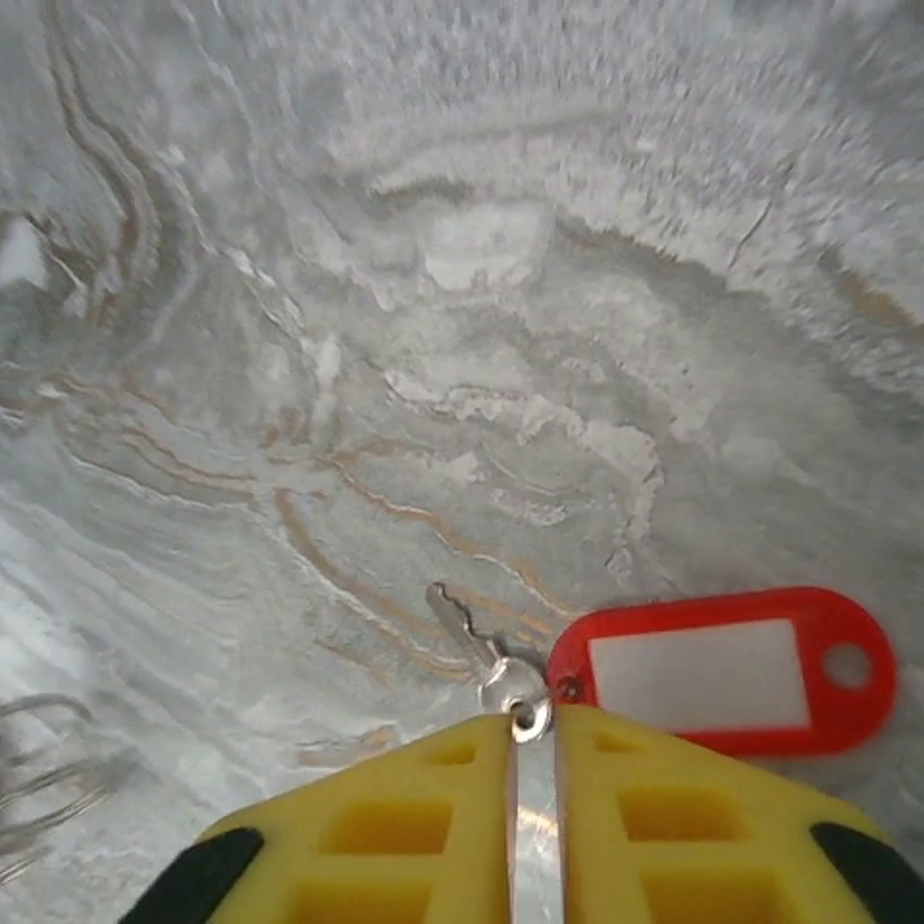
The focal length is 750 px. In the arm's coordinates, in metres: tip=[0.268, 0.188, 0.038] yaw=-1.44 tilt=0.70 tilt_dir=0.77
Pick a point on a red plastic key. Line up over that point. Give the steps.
Red plastic key: pixel (728, 674)
Where the gripper would land: (605, 708)
Gap right in the image: about 0.018 m
Gap up in the image: about 0.006 m
Image right, in the arm's axes = (cos(yaw), sin(yaw)) = (cos(-1.44), sin(-1.44)) = (0.130, -0.991)
Image up, in the arm's axes = (-sin(yaw), cos(yaw)) = (0.991, 0.130)
Move = gap right * image right + gap up * image up = 0.018 * (0.130, -0.991) + 0.006 * (0.991, 0.130) = (0.008, -0.017) m
Goal = tip + move = (0.268, 0.188) + (0.008, -0.017) = (0.276, 0.171) m
Length of the move = sqrt(0.008^2 + (-0.017)^2) = 0.019 m
Lined up already (within 0.02 m)? 0.019 < 0.02, so yes
